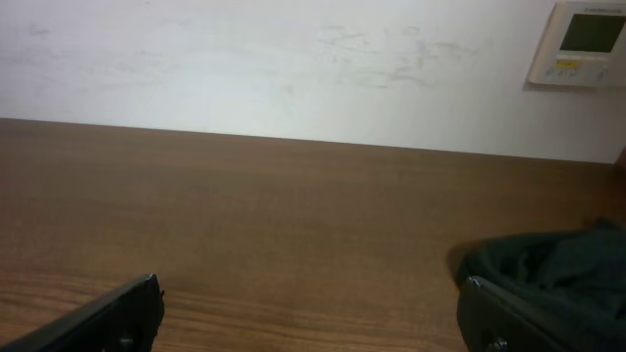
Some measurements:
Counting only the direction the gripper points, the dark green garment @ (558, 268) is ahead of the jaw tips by 16.0 centimetres.
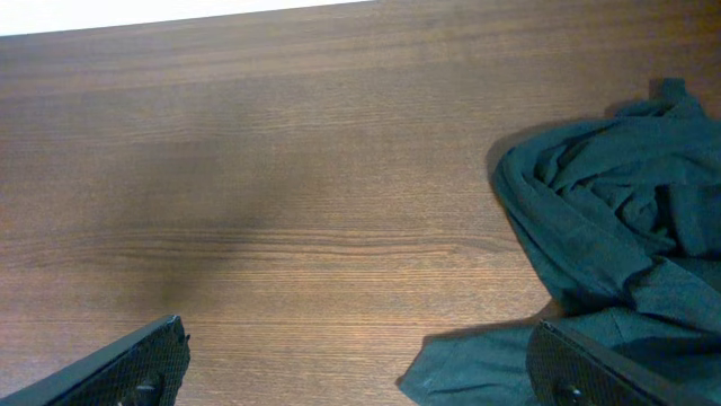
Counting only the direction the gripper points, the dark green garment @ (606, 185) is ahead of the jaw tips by 26.9 centimetres.
